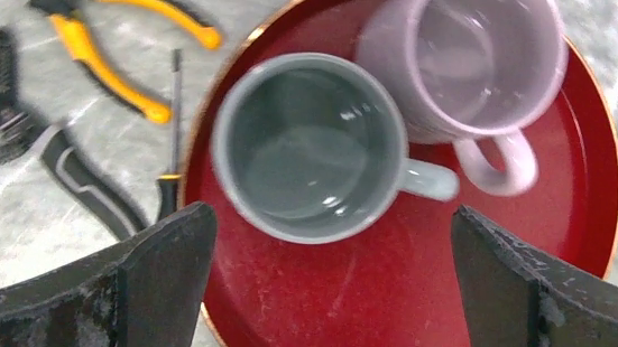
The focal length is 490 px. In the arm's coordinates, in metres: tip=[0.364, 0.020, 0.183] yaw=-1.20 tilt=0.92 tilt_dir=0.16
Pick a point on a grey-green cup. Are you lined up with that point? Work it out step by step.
Grey-green cup: at (314, 168)
Going straight down, the gripper lands at: (275, 183)
Gap right in the image ≈ 0.025 m
Gap up in the image ≈ 0.010 m
Image right, in the arm's axes = (cos(yaw), sin(yaw)) = (cos(-1.20), sin(-1.20)) = (0.362, -0.932)
Image up, in the arm's axes = (-sin(yaw), cos(yaw)) = (0.932, 0.362)
Move = gap right * image right + gap up * image up = 0.025 * (0.362, -0.932) + 0.010 * (0.932, 0.362) = (0.018, -0.020) m
Target = tip + move = (0.364, 0.020) + (0.018, -0.020) = (0.382, 0.000) m
Length of the move = sqrt(0.018^2 + (-0.020)^2) = 0.027 m
Lined up (within 0.02 m)? 0.027 >= 0.02, so no
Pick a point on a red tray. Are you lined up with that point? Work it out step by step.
Red tray: at (337, 317)
Going straight down, the gripper lands at: (275, 183)
Gap right in the image ≈ 0.043 m
Gap up in the image ≈ -0.091 m
Image right, in the arm's axes = (cos(yaw), sin(yaw)) = (cos(-1.20), sin(-1.20)) = (0.362, -0.932)
Image up, in the arm's axes = (-sin(yaw), cos(yaw)) = (0.932, 0.362)
Move = gap right * image right + gap up * image up = 0.043 * (0.362, -0.932) + (-0.091) * (0.932, 0.362) = (-0.069, -0.073) m
Target = tip + move = (0.364, 0.020) + (-0.069, -0.073) = (0.295, -0.053) m
Length of the move = sqrt((-0.069)^2 + (-0.073)^2) = 0.100 m
Lined up (within 0.02 m)? 0.100 >= 0.02, so no
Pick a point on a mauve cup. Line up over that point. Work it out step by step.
Mauve cup: at (462, 45)
Going straight down, the gripper lands at: (275, 183)
Gap right in the image ≈ 0.124 m
Gap up in the image ≈ 0.093 m
Image right, in the arm's axes = (cos(yaw), sin(yaw)) = (cos(-1.20), sin(-1.20)) = (0.362, -0.932)
Image up, in the arm's axes = (-sin(yaw), cos(yaw)) = (0.932, 0.362)
Move = gap right * image right + gap up * image up = 0.124 * (0.362, -0.932) + 0.093 * (0.932, 0.362) = (0.132, -0.082) m
Target = tip + move = (0.364, 0.020) + (0.132, -0.082) = (0.496, -0.062) m
Length of the move = sqrt(0.132^2 + (-0.082)^2) = 0.155 m
Lined up to begin with (within 0.02 m)? 0.155 >= 0.02, so no
